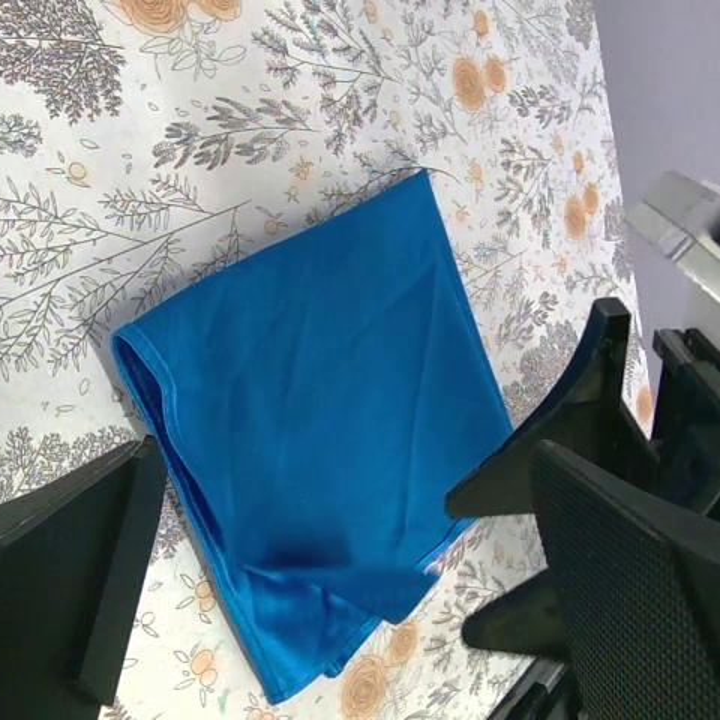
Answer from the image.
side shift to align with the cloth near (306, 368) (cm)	left: 2.3
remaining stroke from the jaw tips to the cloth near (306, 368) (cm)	15.6
